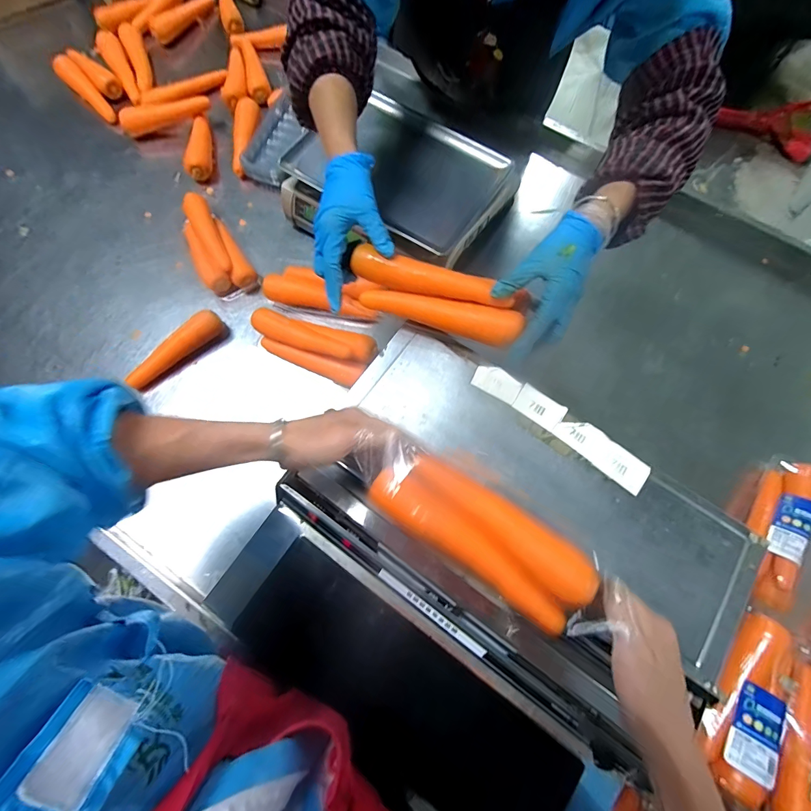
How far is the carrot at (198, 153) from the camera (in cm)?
79.1
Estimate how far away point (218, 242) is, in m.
0.677
